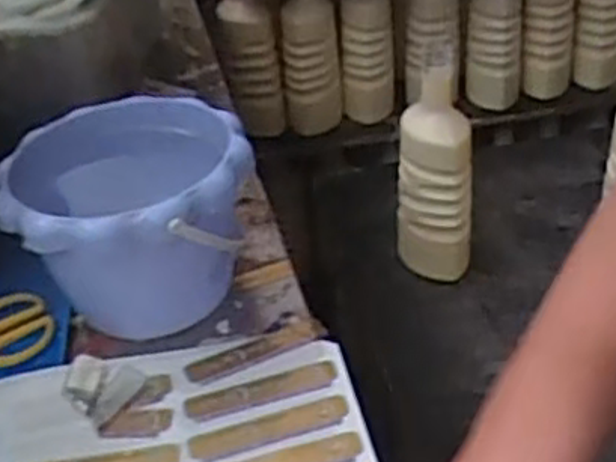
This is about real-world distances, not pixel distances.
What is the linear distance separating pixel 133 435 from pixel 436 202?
545 mm

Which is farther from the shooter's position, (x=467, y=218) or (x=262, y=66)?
(x=262, y=66)

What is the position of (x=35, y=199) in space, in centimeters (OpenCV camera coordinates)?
(-19.3, -2.2, 68.7)

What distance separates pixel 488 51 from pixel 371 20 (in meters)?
0.186

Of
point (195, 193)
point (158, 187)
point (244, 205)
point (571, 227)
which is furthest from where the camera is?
point (571, 227)

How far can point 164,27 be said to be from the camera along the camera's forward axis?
1.042 m

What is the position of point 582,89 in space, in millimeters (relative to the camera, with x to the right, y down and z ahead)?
(429, -221, 1484)

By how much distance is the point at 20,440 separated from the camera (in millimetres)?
562

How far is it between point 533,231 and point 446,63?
297 millimetres

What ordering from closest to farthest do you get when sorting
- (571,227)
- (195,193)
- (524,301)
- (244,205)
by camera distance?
(195,193)
(244,205)
(524,301)
(571,227)

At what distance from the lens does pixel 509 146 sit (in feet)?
4.636

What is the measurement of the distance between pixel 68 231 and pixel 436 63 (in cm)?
53.5

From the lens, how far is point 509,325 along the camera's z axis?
99.3 cm

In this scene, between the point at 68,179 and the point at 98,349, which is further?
the point at 68,179

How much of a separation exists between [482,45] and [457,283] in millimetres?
515

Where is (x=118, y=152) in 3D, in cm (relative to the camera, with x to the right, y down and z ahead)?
(-13.1, -5.4, 67.1)

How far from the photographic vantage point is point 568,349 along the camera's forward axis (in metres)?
0.379

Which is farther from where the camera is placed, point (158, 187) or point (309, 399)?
point (158, 187)

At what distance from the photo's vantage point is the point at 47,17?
2.288 ft

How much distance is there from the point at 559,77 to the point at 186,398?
1.082 meters

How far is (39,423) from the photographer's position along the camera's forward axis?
0.571 meters

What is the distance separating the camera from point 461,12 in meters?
1.453

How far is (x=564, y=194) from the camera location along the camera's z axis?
1220 mm
